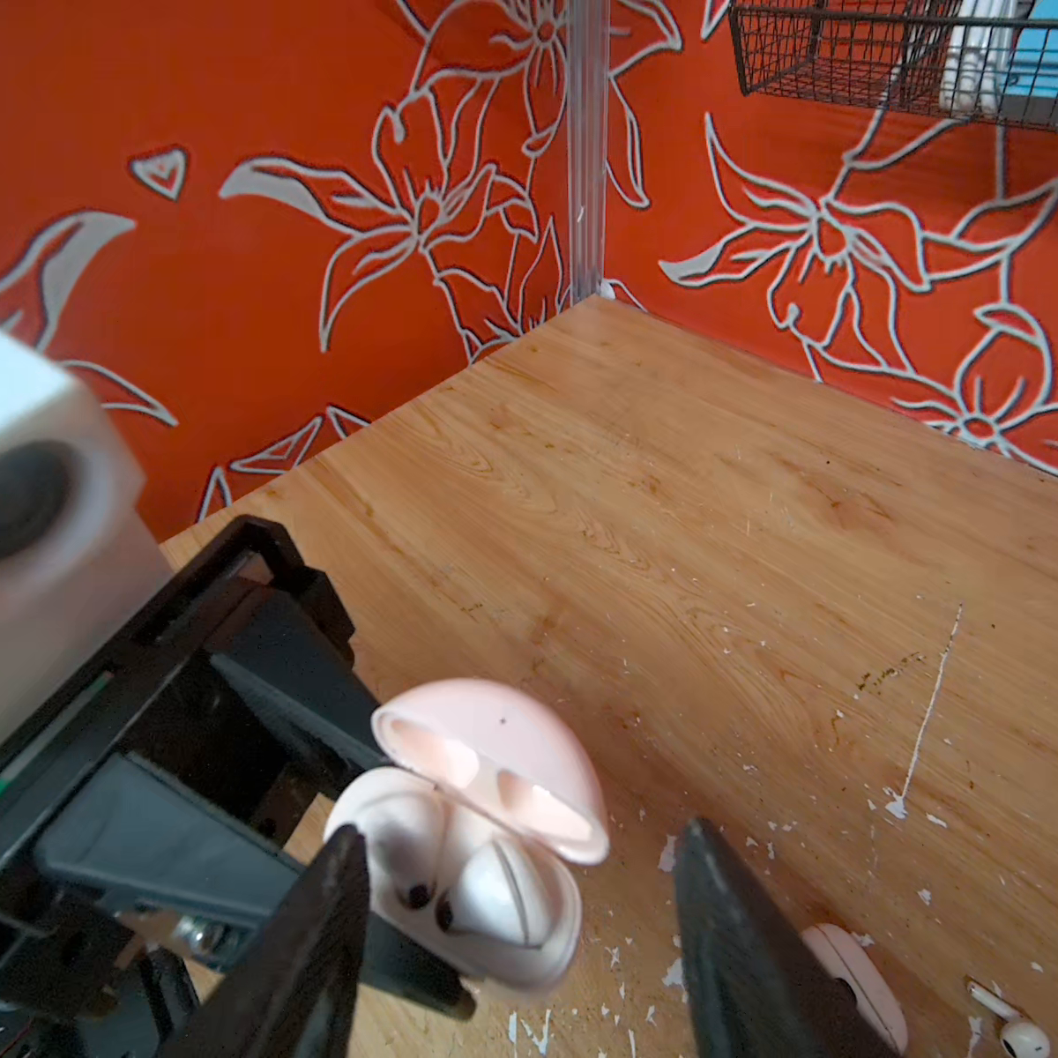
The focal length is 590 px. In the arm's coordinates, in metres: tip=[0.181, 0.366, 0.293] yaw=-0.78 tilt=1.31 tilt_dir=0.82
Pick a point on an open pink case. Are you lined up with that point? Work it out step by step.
Open pink case: at (523, 746)
Where the gripper would land if it went straight down: (533, 869)
Offset right in the picture: about -0.001 m
Offset up in the picture: about 0.016 m
Picture right, in the arm's axes = (cos(yaw), sin(yaw)) = (cos(-0.78), sin(-0.78)) = (0.711, -0.703)
Picture up, in the arm's axes = (-sin(yaw), cos(yaw)) = (0.703, 0.711)
Move = offset right * picture right + offset up * picture up = -0.001 * (0.711, -0.703) + 0.016 * (0.703, 0.711) = (0.011, 0.012) m
New position = tip + move = (0.181, 0.366) + (0.011, 0.012) = (0.192, 0.378) m
Distance to move = sqrt(0.011^2 + 0.012^2) = 0.016 m
Lined up (within 0.02 m)? 0.016 < 0.02, so yes
